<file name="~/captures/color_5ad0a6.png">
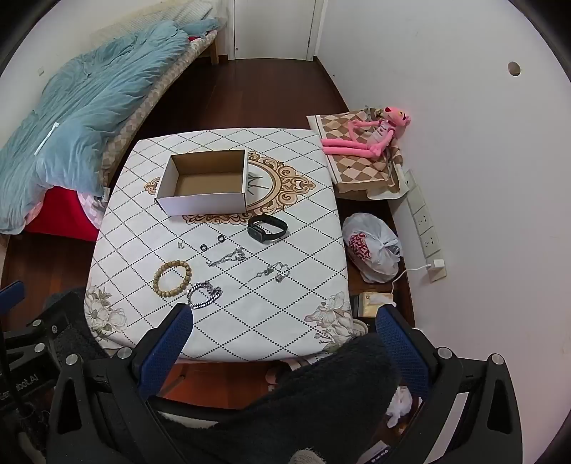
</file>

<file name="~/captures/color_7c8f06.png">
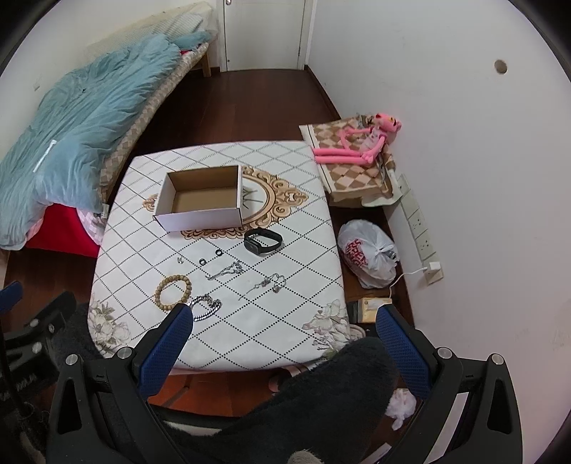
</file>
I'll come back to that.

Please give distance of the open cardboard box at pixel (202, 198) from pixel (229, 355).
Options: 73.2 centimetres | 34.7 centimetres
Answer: 34.7 centimetres
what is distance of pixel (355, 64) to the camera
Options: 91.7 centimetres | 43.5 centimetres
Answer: 91.7 centimetres
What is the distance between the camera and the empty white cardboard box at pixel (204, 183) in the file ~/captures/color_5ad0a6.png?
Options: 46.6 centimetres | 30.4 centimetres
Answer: 46.6 centimetres
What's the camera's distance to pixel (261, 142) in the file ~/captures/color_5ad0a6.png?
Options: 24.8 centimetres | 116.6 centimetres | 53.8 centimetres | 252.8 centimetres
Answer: 53.8 centimetres
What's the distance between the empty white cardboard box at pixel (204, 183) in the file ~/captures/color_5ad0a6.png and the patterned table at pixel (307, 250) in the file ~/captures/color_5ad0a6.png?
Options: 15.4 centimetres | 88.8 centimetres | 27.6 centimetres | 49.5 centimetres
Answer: 27.6 centimetres
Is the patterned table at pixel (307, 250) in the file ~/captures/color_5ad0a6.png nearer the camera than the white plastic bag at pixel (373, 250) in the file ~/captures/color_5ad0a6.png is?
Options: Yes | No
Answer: Yes
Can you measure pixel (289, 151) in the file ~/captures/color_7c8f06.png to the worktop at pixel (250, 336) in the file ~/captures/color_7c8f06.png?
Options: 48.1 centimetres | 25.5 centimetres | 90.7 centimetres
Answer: 48.1 centimetres
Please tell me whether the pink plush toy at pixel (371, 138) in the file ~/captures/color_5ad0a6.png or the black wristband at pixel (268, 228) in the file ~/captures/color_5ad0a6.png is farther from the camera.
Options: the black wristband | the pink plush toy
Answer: the pink plush toy
